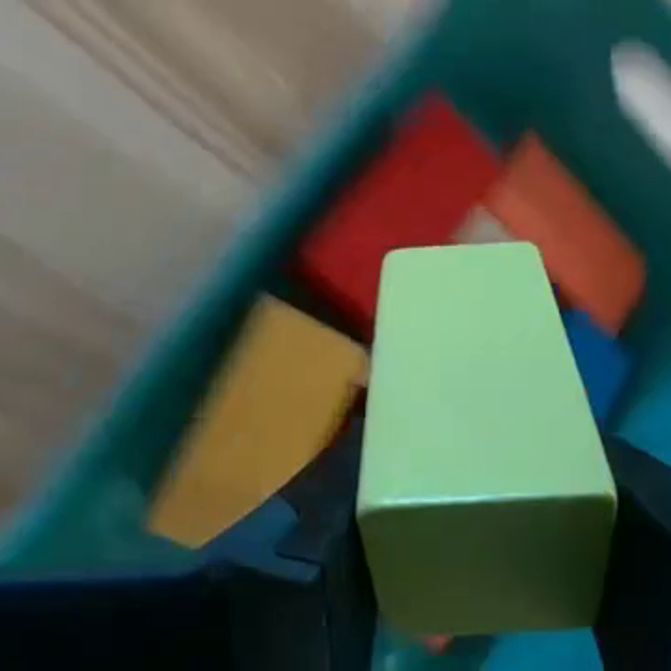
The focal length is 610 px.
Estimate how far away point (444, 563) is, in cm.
7.5
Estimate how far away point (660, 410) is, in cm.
20.2
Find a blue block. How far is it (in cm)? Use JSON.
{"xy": [602, 360], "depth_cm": 19.8}
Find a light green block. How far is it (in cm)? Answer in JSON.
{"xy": [487, 504], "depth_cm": 7.0}
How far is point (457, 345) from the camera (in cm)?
9.2
